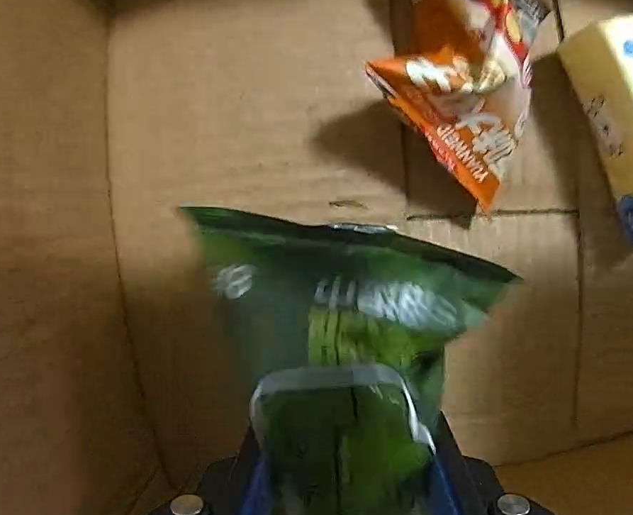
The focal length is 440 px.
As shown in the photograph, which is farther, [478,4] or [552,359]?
[552,359]

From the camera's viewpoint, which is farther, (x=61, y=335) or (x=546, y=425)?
(x=546, y=425)

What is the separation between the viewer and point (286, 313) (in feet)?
0.30

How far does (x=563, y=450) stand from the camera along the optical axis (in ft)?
0.58

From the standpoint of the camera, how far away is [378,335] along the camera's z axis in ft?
0.29

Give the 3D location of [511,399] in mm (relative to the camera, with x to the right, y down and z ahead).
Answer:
(89, 63, 176)

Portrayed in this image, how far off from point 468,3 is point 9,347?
182 millimetres

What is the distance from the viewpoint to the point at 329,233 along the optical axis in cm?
9.4

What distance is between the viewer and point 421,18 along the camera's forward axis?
138mm

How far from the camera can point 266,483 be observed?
0.09 meters

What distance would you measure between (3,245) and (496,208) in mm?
184

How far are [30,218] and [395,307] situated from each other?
12.6 centimetres

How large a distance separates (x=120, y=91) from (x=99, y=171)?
3.6 cm

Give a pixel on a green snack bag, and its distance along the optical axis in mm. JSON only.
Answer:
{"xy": [342, 323], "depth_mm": 89}

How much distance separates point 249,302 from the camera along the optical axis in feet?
0.30

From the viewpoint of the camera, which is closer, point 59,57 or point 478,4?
point 478,4

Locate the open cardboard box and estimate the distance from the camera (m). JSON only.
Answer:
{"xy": [8, 194], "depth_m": 0.117}

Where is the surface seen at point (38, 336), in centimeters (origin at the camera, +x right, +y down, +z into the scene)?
(-9.7, 2.4, 12.7)

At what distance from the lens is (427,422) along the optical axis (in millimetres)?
89
